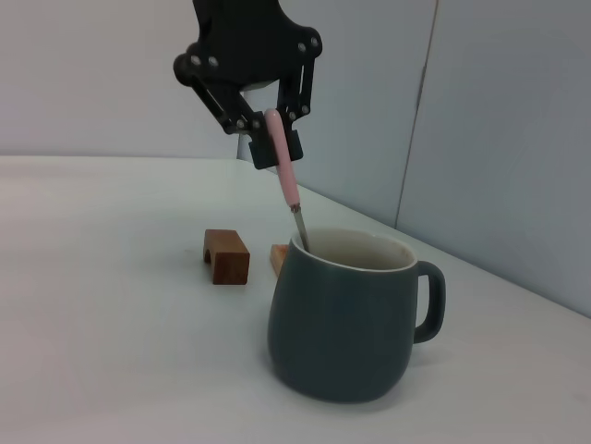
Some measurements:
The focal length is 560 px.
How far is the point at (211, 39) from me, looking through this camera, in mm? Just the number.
332
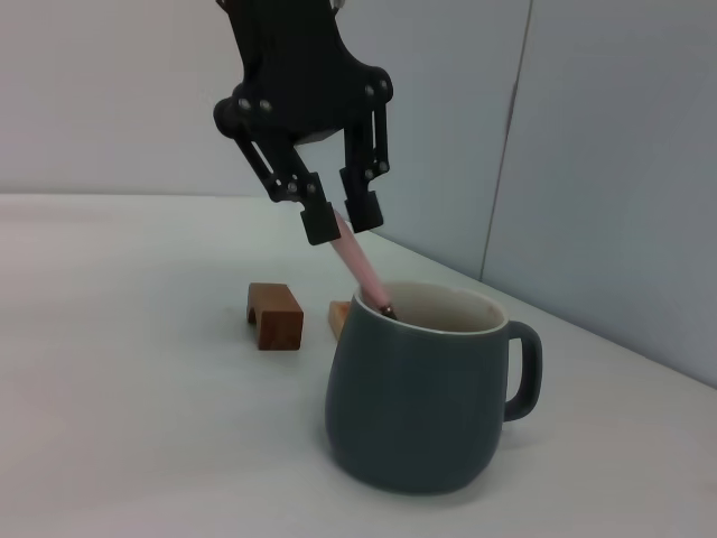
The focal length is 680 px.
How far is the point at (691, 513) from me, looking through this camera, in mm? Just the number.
357
